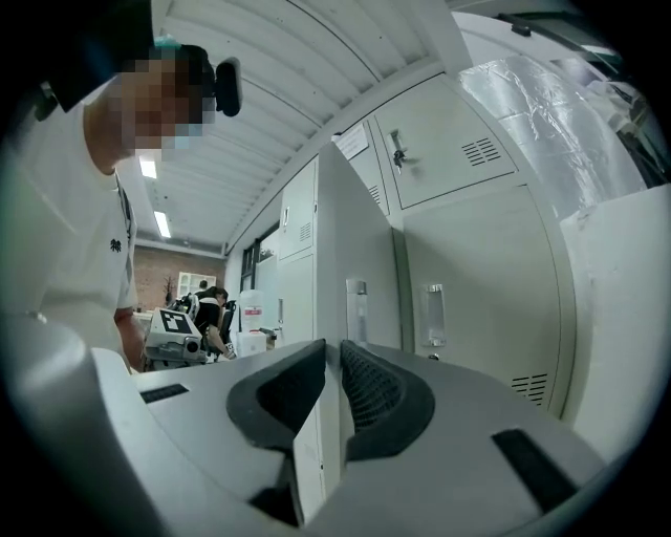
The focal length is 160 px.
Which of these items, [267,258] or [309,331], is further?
[267,258]

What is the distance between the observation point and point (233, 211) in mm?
2662

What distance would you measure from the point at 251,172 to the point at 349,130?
1.95m

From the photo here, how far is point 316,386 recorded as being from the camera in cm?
9.4

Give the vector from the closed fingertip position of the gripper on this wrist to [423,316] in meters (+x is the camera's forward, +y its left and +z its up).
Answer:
(0.156, -0.170, -0.038)

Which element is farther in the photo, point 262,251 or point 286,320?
point 262,251

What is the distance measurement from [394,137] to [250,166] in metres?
2.10

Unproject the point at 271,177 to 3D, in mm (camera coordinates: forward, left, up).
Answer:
(2005, 909, 1276)

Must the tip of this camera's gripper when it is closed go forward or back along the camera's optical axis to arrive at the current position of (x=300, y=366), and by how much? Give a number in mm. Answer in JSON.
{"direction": "back", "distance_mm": 25}

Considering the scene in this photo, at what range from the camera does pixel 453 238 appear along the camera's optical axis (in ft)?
0.81

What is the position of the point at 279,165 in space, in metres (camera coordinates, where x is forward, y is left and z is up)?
(1.803, 0.721, 1.330)

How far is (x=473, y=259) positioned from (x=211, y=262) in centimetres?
519.0

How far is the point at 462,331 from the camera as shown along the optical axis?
0.689 feet

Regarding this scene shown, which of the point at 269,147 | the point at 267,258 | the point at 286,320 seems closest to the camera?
the point at 286,320

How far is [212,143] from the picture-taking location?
1.25 meters

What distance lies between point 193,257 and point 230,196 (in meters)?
2.61

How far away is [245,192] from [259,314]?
1.91m

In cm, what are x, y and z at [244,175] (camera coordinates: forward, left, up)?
(187.8, 126.4, 128.6)

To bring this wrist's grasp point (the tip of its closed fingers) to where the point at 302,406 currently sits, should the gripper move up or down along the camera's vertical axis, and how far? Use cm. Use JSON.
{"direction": "down", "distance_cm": 3.0}

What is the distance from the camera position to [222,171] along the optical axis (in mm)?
1706

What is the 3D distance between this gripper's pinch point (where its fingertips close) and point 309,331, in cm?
43.4

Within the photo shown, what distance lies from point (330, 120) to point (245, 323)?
2.39m

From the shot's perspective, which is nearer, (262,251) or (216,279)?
(262,251)

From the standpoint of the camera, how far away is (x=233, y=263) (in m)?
3.77

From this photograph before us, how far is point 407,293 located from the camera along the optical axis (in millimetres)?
298

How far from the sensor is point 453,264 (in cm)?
24.1

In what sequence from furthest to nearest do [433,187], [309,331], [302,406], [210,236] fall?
[210,236], [309,331], [433,187], [302,406]
